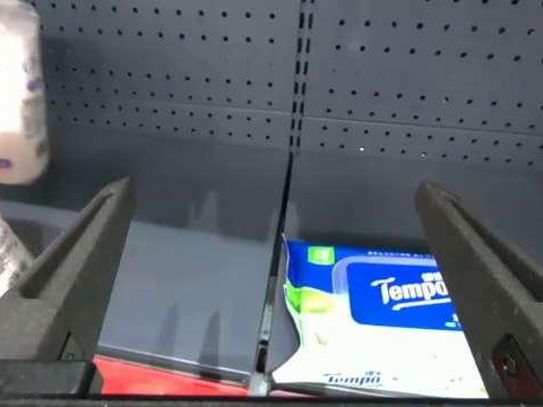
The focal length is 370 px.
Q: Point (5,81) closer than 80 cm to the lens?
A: Yep
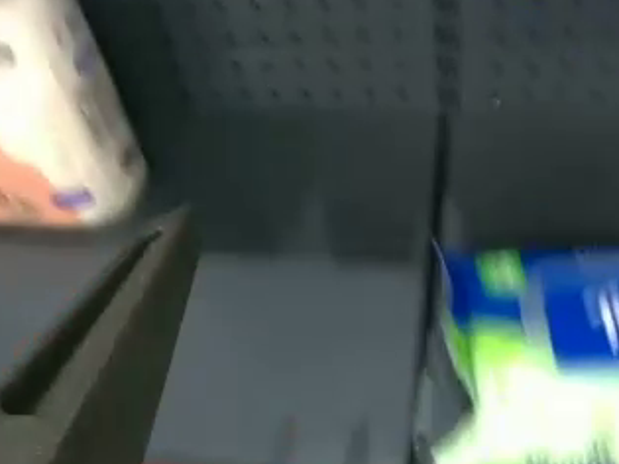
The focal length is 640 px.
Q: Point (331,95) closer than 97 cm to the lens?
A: Yep
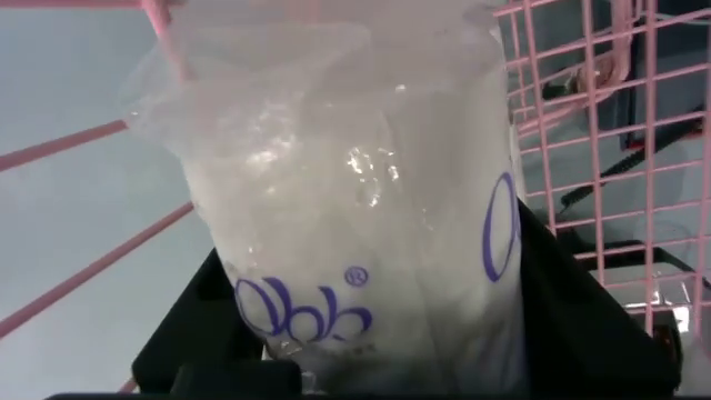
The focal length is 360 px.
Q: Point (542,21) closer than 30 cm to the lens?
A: Nope
